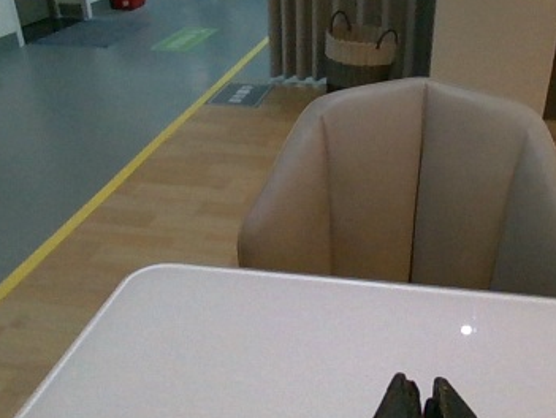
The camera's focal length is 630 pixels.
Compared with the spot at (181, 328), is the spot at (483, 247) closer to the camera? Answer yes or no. no
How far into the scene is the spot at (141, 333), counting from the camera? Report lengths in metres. around 0.69 meters
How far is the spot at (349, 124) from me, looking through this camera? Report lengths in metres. around 0.87 meters
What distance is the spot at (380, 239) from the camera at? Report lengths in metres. around 0.89 meters
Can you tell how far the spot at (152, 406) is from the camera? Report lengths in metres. around 0.58 meters
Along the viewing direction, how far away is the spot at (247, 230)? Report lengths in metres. around 0.85 meters
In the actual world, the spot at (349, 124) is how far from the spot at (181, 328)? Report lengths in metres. around 0.36 meters
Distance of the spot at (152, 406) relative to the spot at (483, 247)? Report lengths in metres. around 0.49 meters
